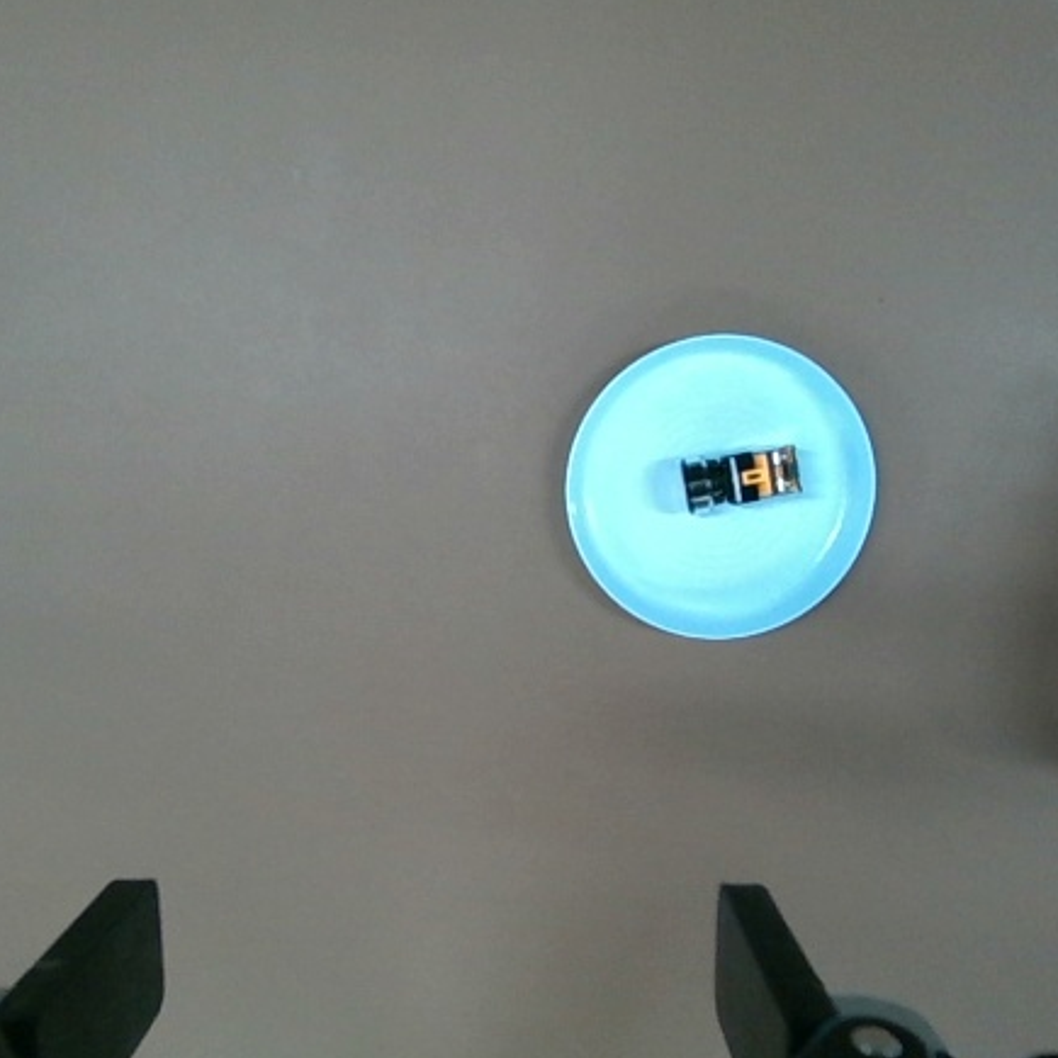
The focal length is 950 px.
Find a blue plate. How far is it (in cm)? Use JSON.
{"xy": [730, 570], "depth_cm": 59.1}
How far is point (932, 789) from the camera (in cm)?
60.5
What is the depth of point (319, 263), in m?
0.597
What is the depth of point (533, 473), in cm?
60.2
